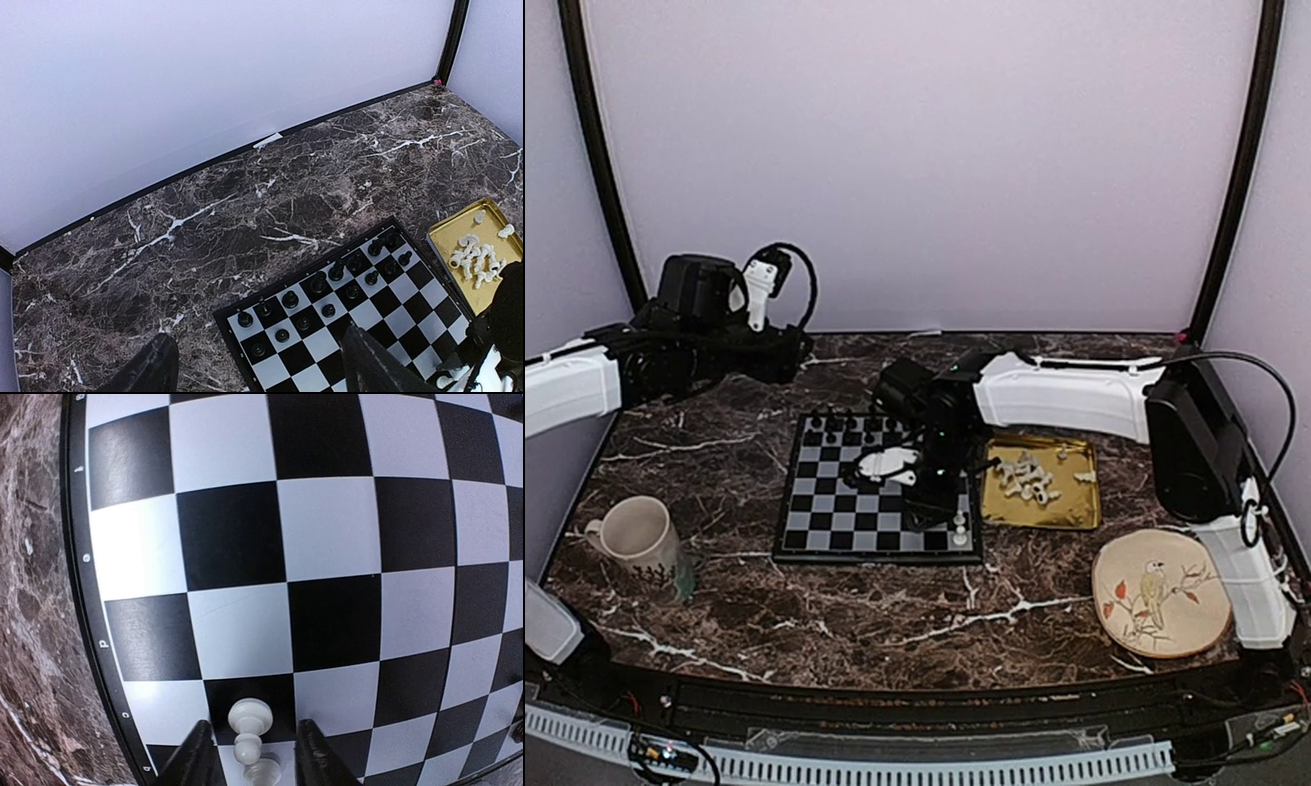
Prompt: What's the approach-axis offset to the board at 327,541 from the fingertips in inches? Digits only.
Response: 0.8

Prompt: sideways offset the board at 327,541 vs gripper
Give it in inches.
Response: 0.9 to the right

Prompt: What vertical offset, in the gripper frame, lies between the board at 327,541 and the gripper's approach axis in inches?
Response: 2.6 up

